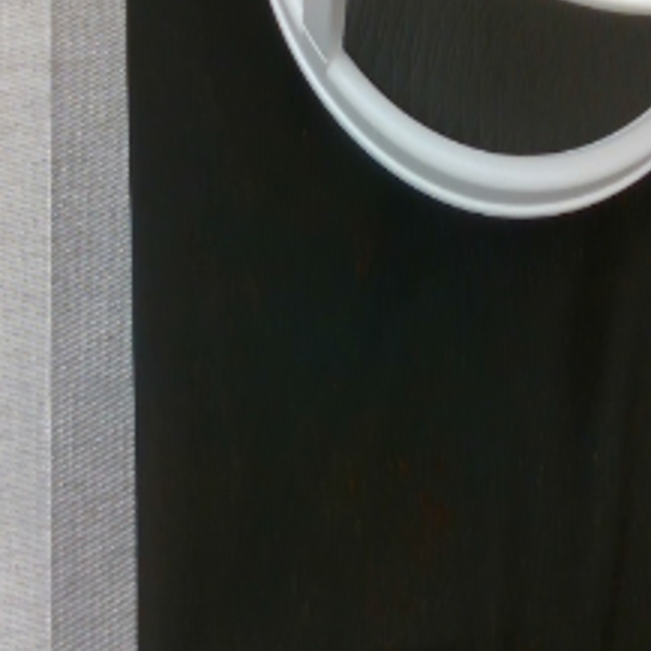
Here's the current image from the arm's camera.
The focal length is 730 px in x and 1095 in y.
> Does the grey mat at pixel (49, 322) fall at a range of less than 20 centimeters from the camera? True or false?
False
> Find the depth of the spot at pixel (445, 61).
Approx. 40.1 centimeters
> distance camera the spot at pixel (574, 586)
Approx. 37.5 centimeters
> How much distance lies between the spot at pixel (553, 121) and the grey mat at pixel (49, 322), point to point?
Approx. 27.7 centimeters
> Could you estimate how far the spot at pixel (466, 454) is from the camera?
Approx. 38.4 centimeters
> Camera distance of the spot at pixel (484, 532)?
Approx. 37.8 centimeters
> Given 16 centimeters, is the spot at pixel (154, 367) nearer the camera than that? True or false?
False
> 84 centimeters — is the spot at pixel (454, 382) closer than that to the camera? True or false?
True
